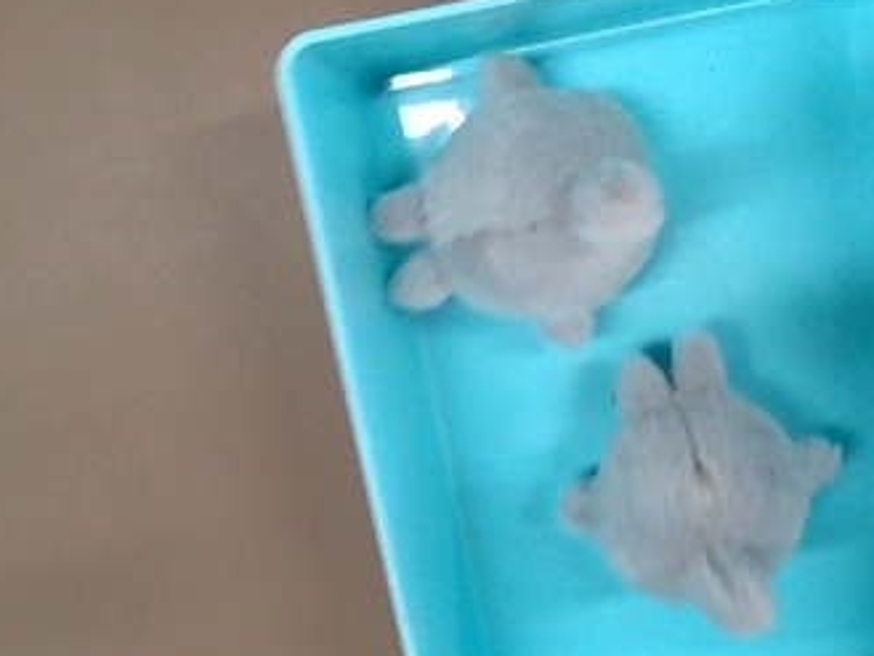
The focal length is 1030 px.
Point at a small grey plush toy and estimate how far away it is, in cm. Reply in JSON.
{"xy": [702, 487], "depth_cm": 40.3}
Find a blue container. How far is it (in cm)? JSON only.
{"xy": [827, 83], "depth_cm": 42.7}
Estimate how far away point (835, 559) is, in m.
0.472
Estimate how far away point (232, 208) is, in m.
0.457
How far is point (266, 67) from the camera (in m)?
0.443
